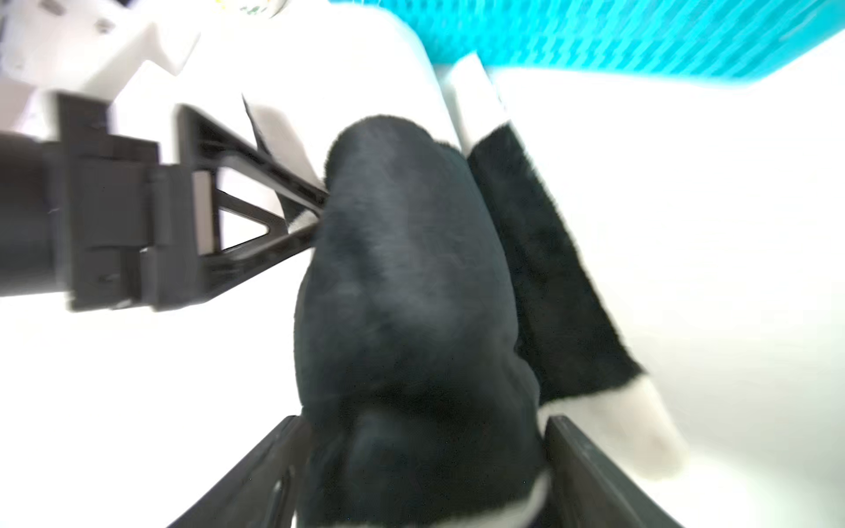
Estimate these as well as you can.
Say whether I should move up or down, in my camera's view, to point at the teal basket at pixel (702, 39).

up

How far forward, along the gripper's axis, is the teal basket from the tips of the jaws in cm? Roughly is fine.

14 centimetres

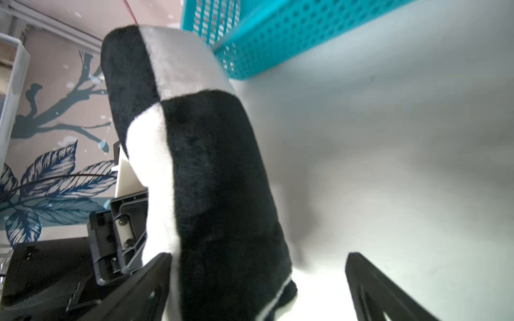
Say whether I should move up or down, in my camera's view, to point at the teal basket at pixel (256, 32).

up

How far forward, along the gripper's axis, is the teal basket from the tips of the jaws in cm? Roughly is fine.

18 centimetres

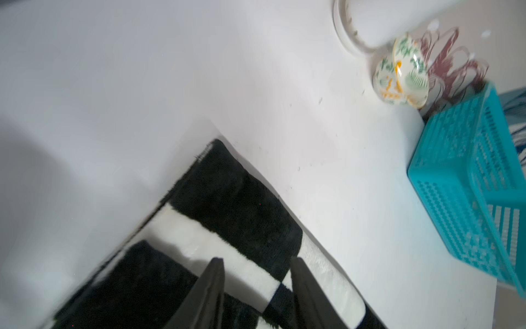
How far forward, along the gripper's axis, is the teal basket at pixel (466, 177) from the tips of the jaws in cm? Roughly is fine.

18 centimetres

